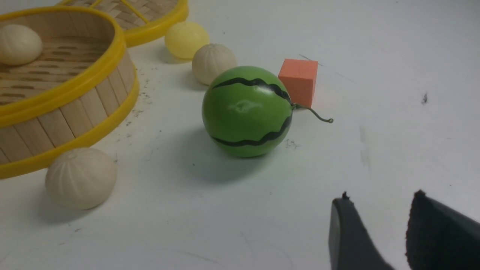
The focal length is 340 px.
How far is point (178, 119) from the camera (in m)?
0.342
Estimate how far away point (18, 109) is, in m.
0.268
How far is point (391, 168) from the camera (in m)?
0.277
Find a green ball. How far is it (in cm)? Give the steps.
Location: (247, 110)
Edges: (218, 75), (276, 146)
Size in the image = √((276 − 218)² + (146 − 75)²) = 92 px
Real size ≈ 7.2 cm
Distance from the camera = focal length × real size / size in the image = 340 × 7.2 / 92 = 26.6 cm
